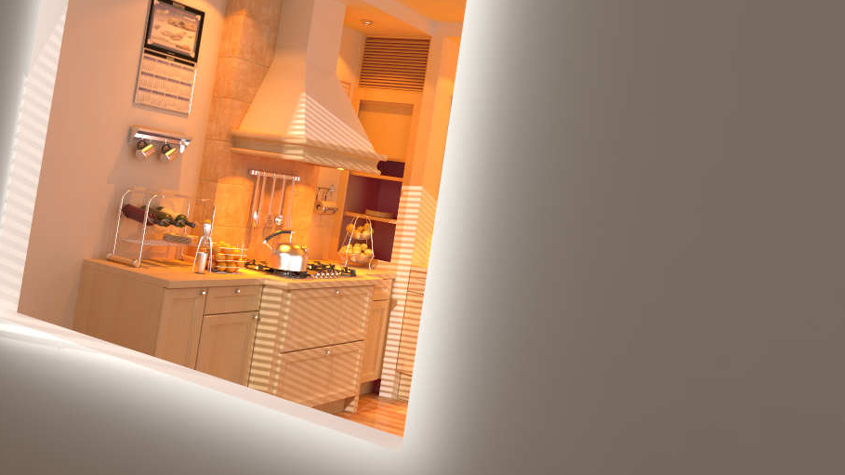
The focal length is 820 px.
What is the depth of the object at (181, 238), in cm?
460.4
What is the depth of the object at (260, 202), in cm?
513.5
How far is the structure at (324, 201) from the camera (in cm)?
595.9
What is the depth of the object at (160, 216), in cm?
446.1
